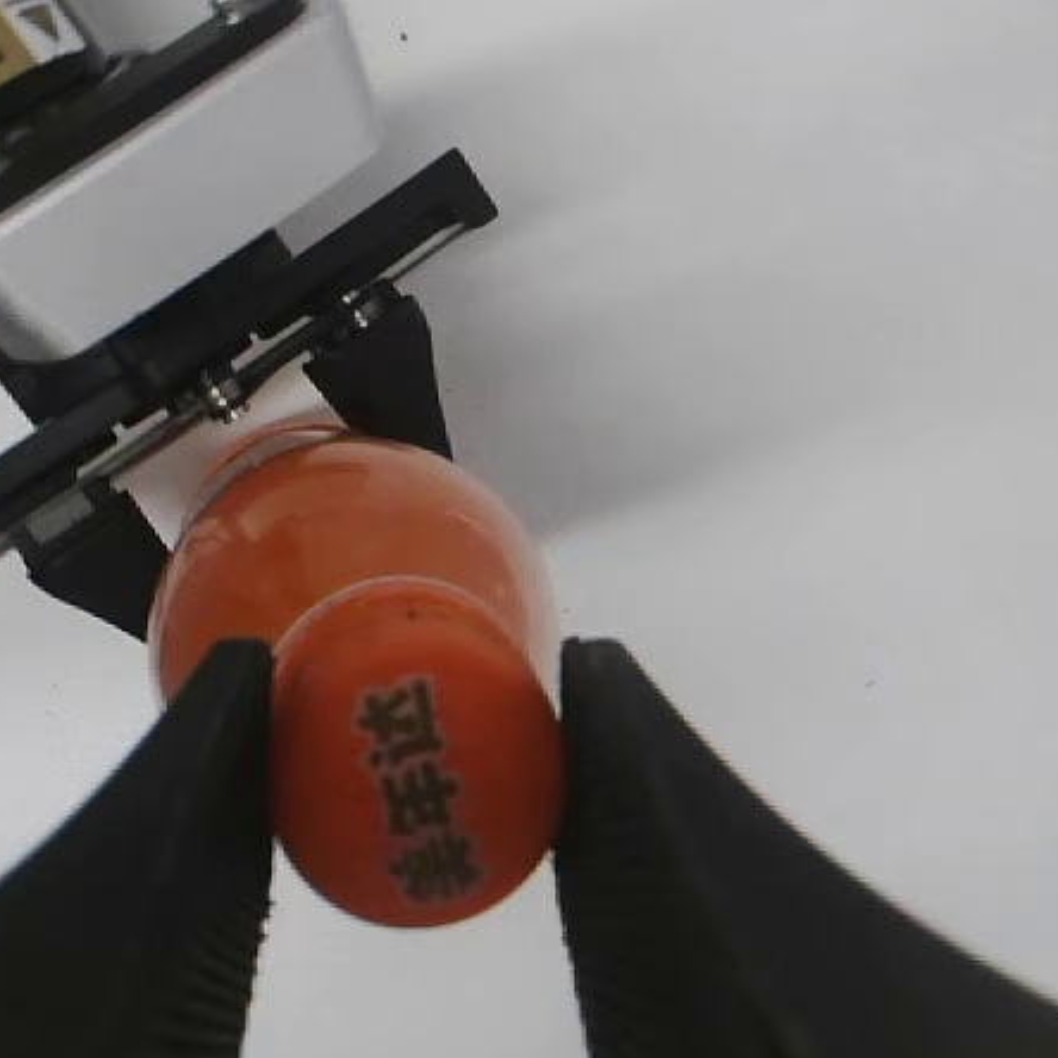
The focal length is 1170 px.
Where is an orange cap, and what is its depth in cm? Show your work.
Position in the image: (418, 747)
Edge pixels: (419, 580), (419, 925)
Span in the image = 925 - 580 = 345 px
True span ≈ 3.3 cm
Distance from the camera = focal length × true span / span in the image = 1170 × 3.3 / 345 = 11.2 cm
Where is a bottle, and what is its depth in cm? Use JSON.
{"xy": [344, 549], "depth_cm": 15.1}
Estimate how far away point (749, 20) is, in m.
0.352
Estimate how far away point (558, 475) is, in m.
0.357
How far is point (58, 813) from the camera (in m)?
0.343
